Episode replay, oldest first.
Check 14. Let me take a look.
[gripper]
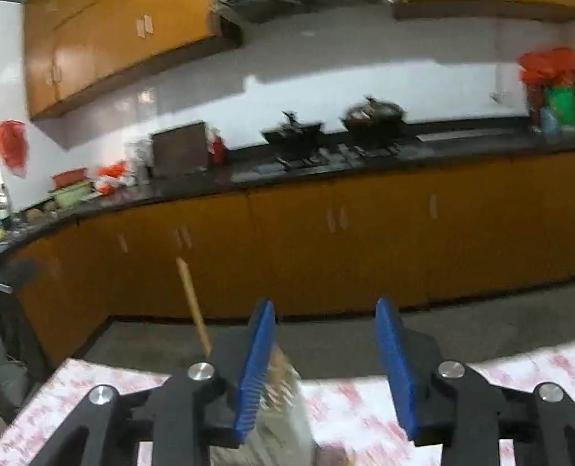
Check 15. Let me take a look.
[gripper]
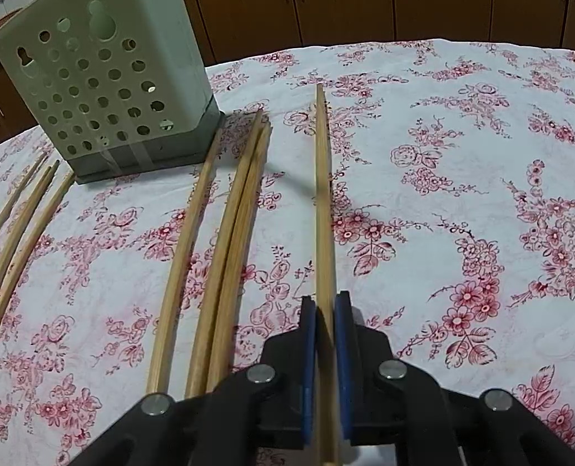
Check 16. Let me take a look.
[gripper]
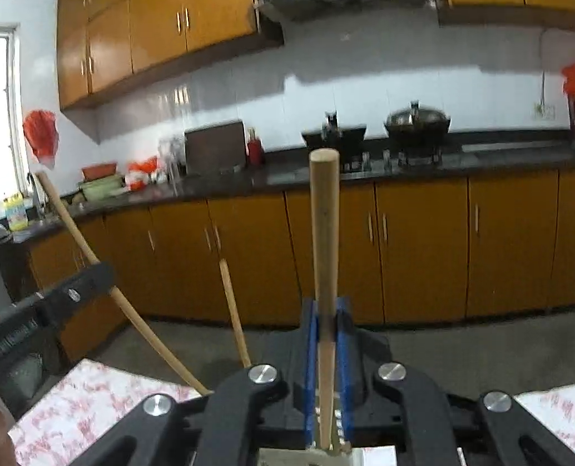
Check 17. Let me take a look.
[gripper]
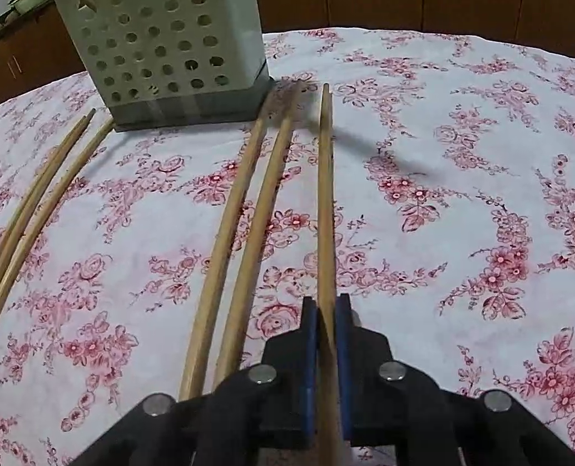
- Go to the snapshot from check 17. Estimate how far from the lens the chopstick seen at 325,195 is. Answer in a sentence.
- I'd say 17 cm.
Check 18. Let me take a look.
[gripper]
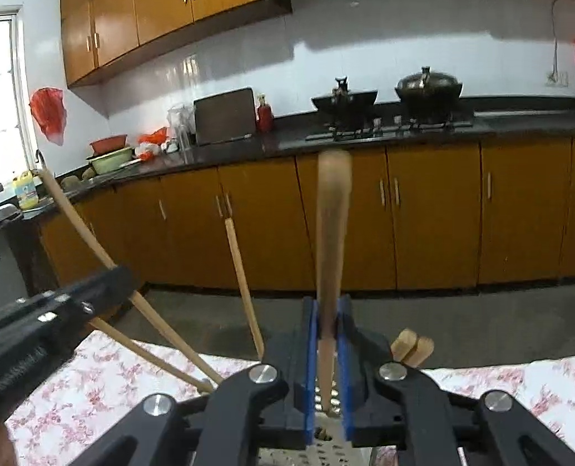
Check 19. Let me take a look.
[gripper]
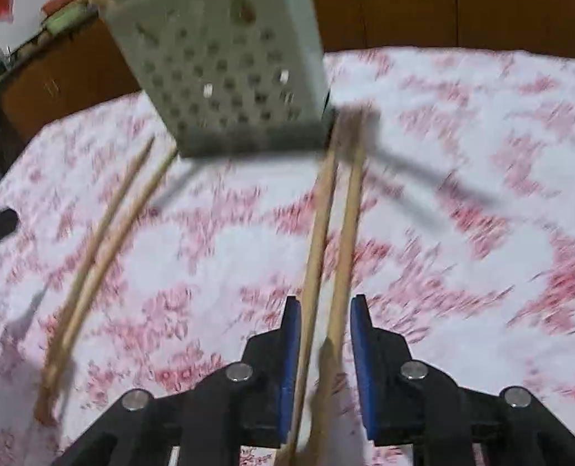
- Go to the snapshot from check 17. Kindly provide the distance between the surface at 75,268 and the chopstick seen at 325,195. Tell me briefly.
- Roughly 14 cm.
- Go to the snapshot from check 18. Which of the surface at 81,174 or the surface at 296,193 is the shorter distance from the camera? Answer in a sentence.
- That's the surface at 296,193.
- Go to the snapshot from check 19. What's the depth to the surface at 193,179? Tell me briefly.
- Depth: 25 cm.
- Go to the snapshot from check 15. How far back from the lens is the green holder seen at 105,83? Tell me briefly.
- About 17 cm from the camera.
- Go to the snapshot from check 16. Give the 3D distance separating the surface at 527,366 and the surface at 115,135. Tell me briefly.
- Around 290 cm, point to point.
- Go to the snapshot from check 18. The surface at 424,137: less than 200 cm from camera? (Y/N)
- Y
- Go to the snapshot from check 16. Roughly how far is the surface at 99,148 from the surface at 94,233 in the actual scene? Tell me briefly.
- About 101 cm, straight-line.
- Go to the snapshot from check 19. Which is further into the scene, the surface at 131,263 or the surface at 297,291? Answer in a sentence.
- The surface at 131,263 is more distant.
